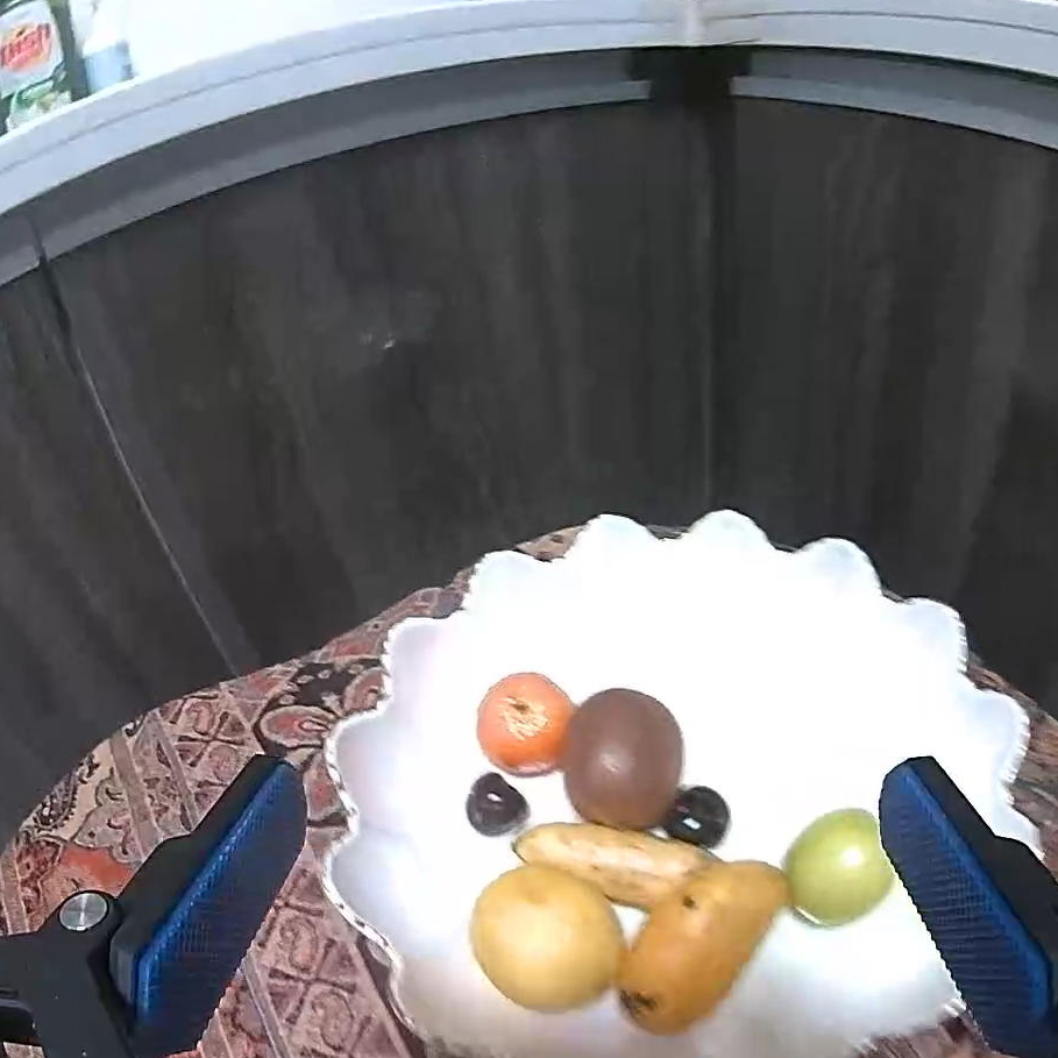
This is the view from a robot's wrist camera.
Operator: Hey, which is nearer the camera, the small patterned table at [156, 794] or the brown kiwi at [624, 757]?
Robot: The brown kiwi
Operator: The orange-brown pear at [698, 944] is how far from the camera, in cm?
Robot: 21.6 cm
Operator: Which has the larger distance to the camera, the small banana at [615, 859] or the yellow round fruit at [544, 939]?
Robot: The small banana
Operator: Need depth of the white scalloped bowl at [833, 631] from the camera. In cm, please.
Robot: 33.3 cm
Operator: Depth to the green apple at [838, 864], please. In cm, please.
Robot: 23.8 cm
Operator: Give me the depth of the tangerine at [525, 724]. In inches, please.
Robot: 12.2 in
